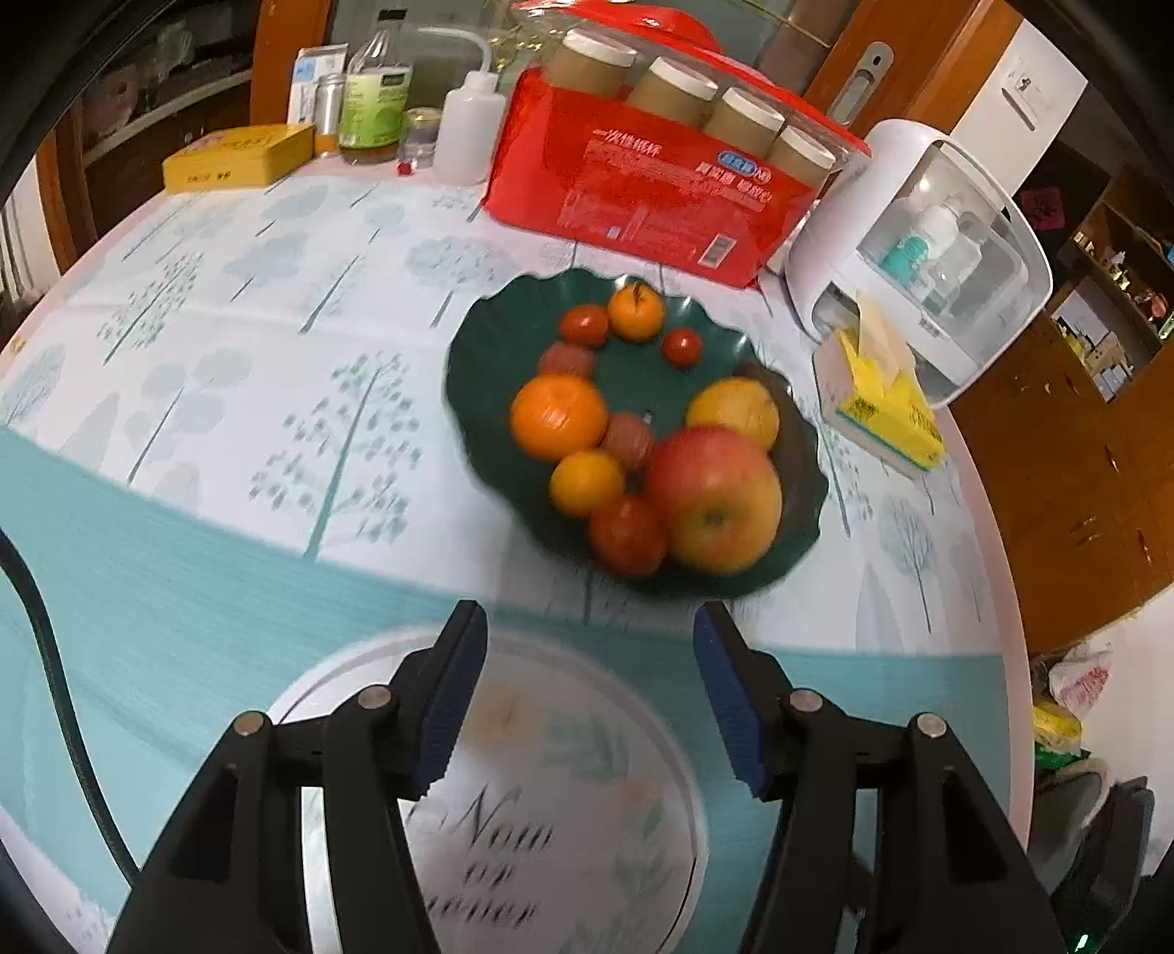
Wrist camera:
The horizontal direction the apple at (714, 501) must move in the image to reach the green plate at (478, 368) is left.
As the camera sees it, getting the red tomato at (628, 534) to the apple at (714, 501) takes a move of 1.5 in to the right, 0.5 in up and 0.2 in forward.
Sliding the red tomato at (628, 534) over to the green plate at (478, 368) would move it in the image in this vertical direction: up.
